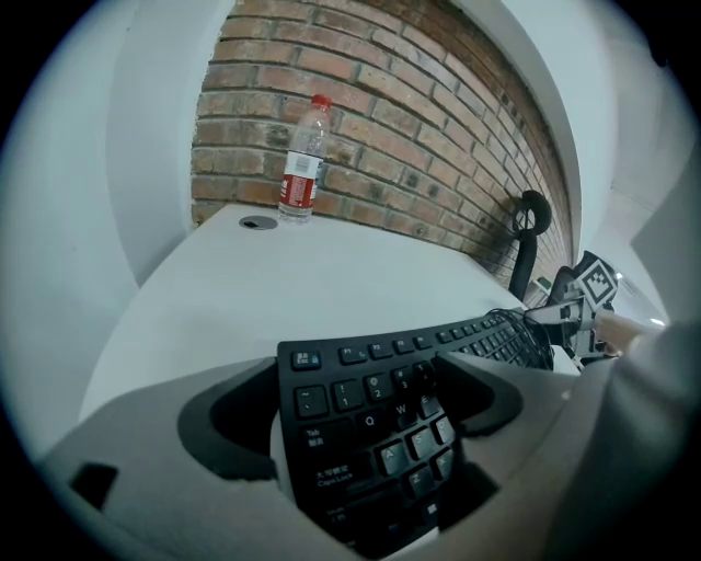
the surface at <482, 151> distance from the surface at <455, 146> = 12.0 cm
viewer distance to the surface at <469, 236> = 54.4 cm
less depth (the surface at <406, 271> vs the surface at <353, 354>) = The surface at <353, 354>
